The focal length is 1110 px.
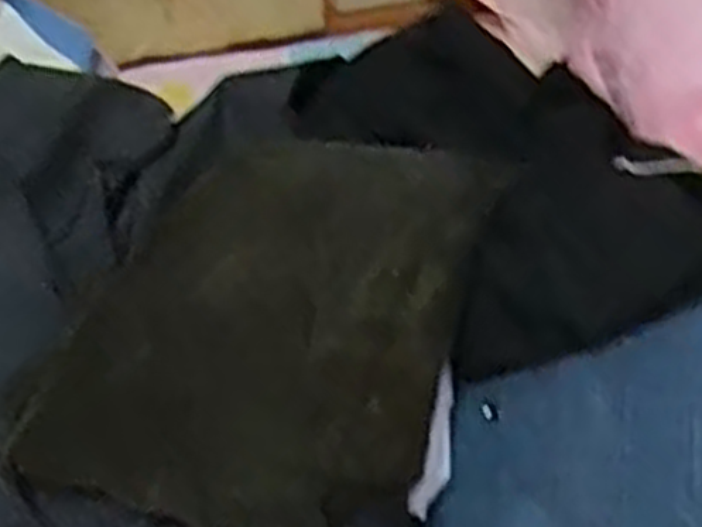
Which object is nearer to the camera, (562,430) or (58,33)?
(562,430)

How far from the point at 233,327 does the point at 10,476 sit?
5.90 inches

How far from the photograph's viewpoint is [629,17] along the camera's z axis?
73.4 centimetres

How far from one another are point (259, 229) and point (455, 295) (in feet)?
0.469

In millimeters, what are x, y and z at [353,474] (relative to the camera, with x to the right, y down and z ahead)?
(2, 108, 569)

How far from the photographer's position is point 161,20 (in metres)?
1.064

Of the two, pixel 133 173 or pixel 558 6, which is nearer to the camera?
pixel 133 173

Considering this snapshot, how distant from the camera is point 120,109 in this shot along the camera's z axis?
829 mm

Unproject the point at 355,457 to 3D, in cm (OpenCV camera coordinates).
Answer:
(0.2, 10.1, 57.6)

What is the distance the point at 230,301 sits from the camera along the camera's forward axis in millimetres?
664

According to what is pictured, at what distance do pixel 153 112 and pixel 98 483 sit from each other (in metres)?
0.318

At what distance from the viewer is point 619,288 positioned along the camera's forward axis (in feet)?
2.110

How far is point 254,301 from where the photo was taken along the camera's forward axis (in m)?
0.660

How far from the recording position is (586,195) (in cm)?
67.8

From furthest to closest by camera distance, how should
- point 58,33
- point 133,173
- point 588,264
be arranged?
point 58,33
point 133,173
point 588,264

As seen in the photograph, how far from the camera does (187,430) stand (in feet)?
2.033

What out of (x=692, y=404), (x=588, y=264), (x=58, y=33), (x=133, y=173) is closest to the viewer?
(x=692, y=404)

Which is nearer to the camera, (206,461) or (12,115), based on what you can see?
(206,461)

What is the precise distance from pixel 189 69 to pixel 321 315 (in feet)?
1.691

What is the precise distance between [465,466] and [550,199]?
0.173 m

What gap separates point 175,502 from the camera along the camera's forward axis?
0.604m

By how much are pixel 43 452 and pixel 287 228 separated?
0.661 feet

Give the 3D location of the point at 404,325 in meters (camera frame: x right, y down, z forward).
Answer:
(0.031, 0.036, 0.636)
